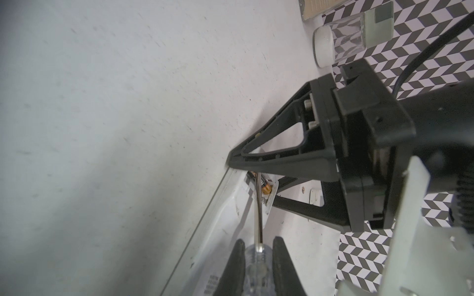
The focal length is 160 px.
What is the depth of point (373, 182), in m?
0.078
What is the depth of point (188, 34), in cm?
10.3
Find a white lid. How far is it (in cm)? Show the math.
Position in the image: (324, 47)
Endpoints: (313, 47), (333, 45)
Span in the image = √((333 - 313)² + (47 - 45)²) = 20 px
Real span ≈ 3.6 cm
Depth = focal length · real span / span in the image = 160 · 3.6 / 20 = 28.8 cm
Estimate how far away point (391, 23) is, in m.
0.268
